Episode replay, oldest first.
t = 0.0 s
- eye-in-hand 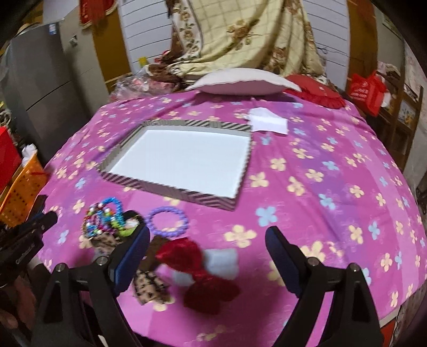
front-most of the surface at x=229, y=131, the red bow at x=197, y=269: The red bow at x=197, y=269
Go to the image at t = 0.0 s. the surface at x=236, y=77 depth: 50.1 centimetres
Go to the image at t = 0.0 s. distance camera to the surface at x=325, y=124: 44.1 centimetres
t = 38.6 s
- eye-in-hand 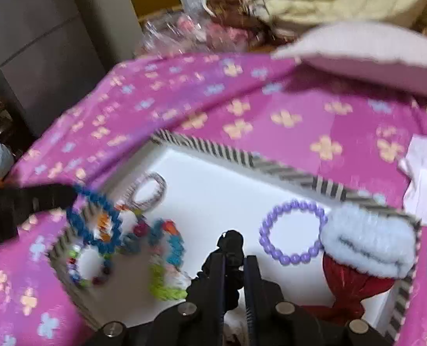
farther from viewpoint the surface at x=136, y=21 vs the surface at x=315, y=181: The surface at x=136, y=21
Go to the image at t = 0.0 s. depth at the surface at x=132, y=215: 26.3 centimetres
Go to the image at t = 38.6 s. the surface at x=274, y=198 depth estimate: 24.4 centimetres
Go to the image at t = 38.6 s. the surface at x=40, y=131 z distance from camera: 102.3 centimetres
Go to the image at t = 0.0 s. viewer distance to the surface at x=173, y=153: 38.7 centimetres
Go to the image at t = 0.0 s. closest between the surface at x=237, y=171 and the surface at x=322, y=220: The surface at x=322, y=220
